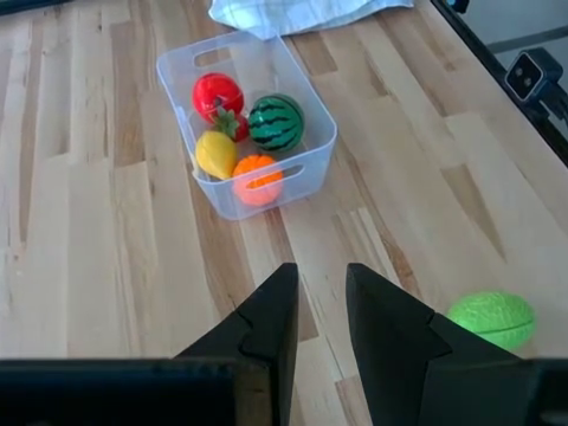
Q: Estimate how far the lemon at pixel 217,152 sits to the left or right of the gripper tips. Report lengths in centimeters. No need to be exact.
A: left by 9
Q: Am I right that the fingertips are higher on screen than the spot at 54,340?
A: yes
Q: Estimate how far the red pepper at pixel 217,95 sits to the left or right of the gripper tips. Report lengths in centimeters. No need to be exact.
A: left by 10
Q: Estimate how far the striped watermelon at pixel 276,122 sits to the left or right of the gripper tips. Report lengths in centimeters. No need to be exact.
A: left by 3
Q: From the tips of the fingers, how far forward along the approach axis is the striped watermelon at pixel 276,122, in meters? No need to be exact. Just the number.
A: 0.31
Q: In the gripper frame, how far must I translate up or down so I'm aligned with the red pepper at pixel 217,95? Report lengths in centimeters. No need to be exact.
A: up by 4
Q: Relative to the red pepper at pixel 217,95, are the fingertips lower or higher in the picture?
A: lower
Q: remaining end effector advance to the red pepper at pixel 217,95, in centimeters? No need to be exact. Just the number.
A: 35
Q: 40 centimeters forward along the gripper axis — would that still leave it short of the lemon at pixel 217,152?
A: no
